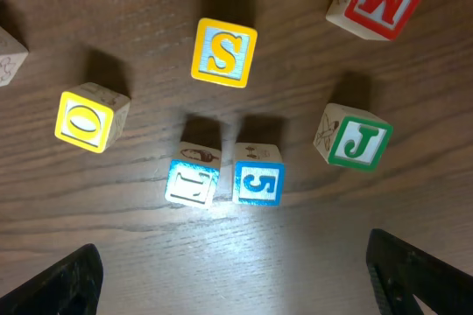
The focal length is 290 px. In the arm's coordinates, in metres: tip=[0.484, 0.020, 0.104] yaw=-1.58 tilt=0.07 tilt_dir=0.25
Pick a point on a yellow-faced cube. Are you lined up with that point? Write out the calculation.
Yellow-faced cube: at (94, 106)
Where the gripper would land: (228, 150)
Offset right in the picture ≈ -0.074 m
Offset up in the picture ≈ 0.036 m
Picture right, in the arm's axes = (cos(yaw), sin(yaw)) = (cos(-1.58), sin(-1.58)) = (-0.009, -1.000)
Picture up, in the arm's axes = (-sin(yaw), cos(yaw)) = (1.000, -0.009)
Move = offset right × picture right + offset up × picture up = -0.074 × (-0.009, -1.000) + 0.036 × (1.000, -0.009) = (0.037, 0.074) m
Goal = tip + move = (0.484, 0.020) + (0.037, 0.074) = (0.521, 0.094) m
Distance to move = √(0.037² + 0.074²) = 0.083 m
Lined up (within 0.02 m)? 0.083 ≥ 0.02, so no
